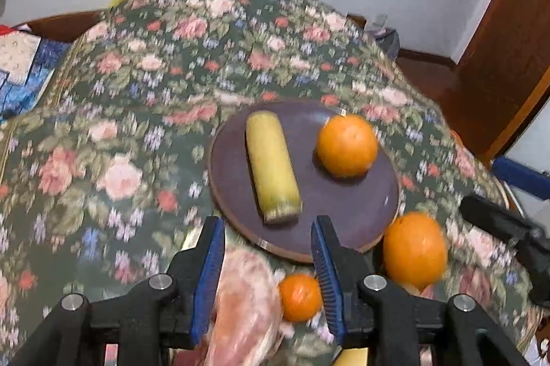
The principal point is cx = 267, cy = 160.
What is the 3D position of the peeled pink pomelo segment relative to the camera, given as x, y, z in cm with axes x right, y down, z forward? (-1.3, 10.4, 17.2)
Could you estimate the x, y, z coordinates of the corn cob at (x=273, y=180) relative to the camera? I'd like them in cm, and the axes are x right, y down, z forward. (0.3, 2.7, 25.5)
